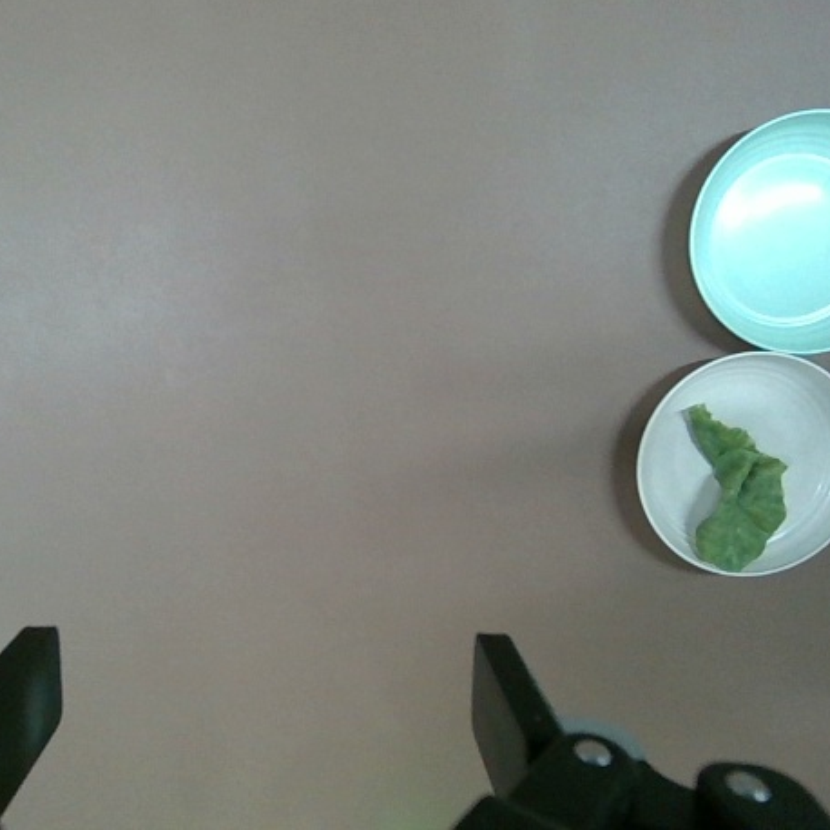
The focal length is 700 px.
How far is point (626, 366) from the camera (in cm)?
61.9
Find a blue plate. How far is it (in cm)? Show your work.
Location: (791, 205)
Edges: (788, 115), (788, 352)
Apparent span = 352 - 115 = 237 px
True span ~ 19.6 cm
Distance from the camera = focal length * true span / apparent span = 700 * 19.6 / 237 = 57.9 cm
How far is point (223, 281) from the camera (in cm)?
61.6
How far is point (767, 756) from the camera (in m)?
0.657
